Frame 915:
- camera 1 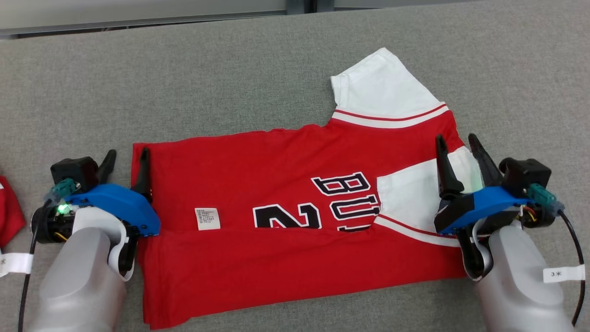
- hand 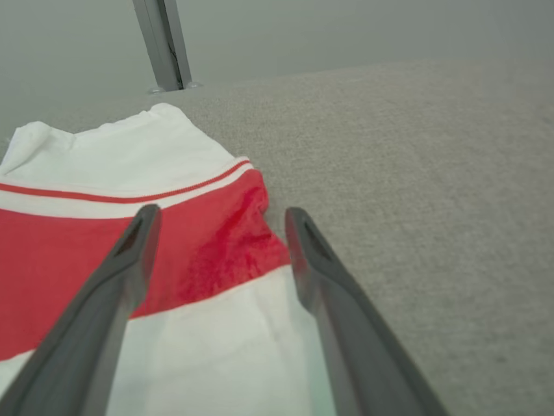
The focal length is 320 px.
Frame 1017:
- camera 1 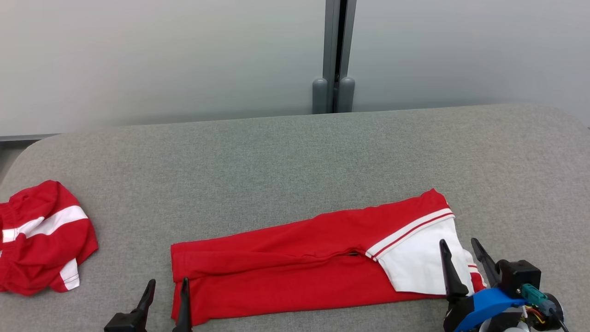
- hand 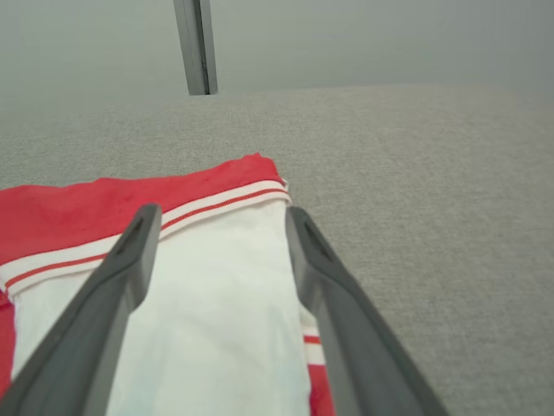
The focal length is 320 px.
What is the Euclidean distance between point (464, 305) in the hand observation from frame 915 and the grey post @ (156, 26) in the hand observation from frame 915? 544 mm.
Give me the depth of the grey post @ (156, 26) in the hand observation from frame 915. 474 mm.
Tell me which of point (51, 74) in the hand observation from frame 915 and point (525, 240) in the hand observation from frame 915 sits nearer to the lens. Point (525, 240) in the hand observation from frame 915.
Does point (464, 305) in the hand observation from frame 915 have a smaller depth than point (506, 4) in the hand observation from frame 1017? Yes.
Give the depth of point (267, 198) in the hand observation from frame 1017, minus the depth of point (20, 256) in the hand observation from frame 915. 65 mm.
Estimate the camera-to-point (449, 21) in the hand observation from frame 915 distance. 518 mm.
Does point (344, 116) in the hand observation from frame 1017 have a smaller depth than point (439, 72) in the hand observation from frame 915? No.
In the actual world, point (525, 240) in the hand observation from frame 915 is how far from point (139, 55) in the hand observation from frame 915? 551 mm.
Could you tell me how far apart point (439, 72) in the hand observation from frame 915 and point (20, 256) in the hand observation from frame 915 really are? 307 mm.
